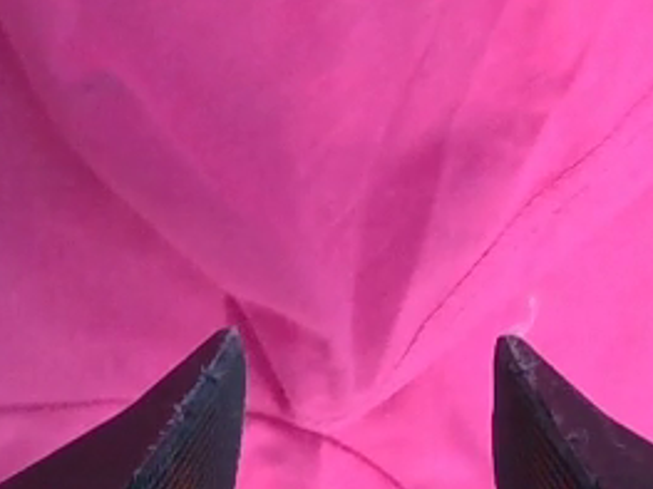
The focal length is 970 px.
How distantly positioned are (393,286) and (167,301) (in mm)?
47

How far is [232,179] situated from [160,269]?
0.022 m

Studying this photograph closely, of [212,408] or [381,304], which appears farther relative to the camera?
[381,304]

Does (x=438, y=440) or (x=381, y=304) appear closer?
(x=381, y=304)

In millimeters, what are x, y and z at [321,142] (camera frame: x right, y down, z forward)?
(-1, -20, 192)

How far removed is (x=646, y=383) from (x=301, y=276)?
11.3 centimetres

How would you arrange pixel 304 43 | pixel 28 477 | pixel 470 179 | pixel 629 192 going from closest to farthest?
1. pixel 28 477
2. pixel 304 43
3. pixel 470 179
4. pixel 629 192

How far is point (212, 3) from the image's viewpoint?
0.568ft

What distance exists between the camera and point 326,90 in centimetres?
18.9

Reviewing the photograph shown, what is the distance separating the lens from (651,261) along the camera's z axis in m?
0.243

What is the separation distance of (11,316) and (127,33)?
0.053 meters

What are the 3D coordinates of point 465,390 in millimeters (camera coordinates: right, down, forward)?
(33, 34, 227)

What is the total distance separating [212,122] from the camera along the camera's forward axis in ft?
0.587

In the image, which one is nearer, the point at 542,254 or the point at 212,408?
the point at 212,408

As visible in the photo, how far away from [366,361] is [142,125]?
7.2 cm

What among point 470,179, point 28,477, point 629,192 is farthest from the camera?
point 629,192

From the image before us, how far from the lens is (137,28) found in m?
0.167

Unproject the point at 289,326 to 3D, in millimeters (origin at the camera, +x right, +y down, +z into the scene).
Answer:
(-7, 16, 196)

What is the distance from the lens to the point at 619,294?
9.50 inches

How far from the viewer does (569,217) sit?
22.4 centimetres

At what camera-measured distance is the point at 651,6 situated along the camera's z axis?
0.212 meters

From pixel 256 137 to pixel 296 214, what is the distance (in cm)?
1.8

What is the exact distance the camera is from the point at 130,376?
7.39 inches
